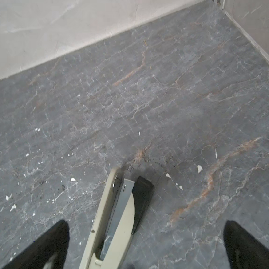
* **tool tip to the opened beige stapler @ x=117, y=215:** 12.3 centimeters
